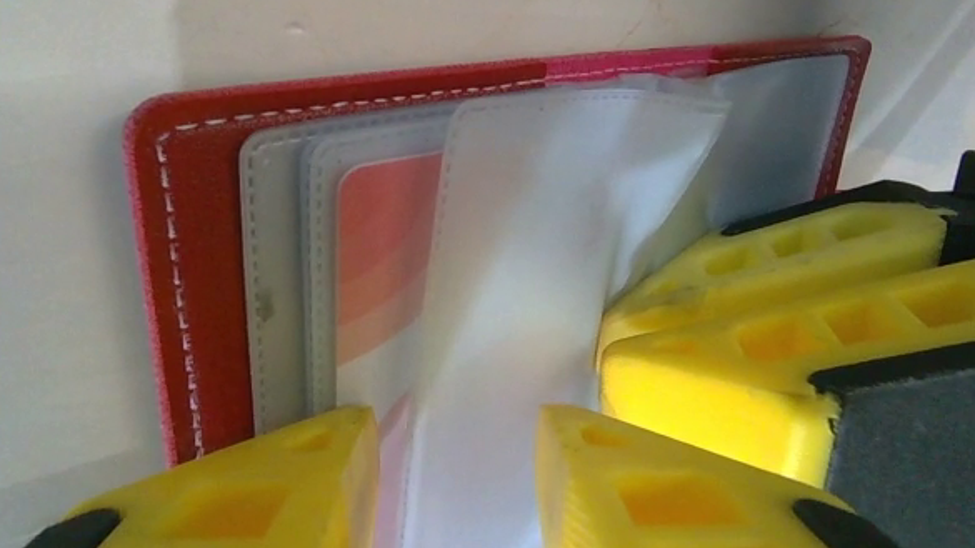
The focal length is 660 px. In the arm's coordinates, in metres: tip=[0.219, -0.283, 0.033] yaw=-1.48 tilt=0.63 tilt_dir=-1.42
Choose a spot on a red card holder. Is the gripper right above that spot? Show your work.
Red card holder: at (184, 137)
Going straight down, the gripper lands at: (410, 395)
Error right in the image ≈ -0.026 m
Error up in the image ≈ 0.048 m
Image right, in the arm's axes = (cos(yaw), sin(yaw)) = (cos(-1.48), sin(-1.48)) = (0.091, -0.996)
Image up, in the arm's axes = (-sin(yaw), cos(yaw)) = (0.996, 0.091)
Move = error right × image right + error up × image up = -0.026 × (0.091, -0.996) + 0.048 × (0.996, 0.091) = (0.045, 0.030) m
Target = tip + move = (0.219, -0.283) + (0.045, 0.030) = (0.264, -0.253) m
Length of the move = √(0.045² + 0.030²) = 0.054 m
Lined up (within 0.02 m)? 0.054 ≥ 0.02, so no
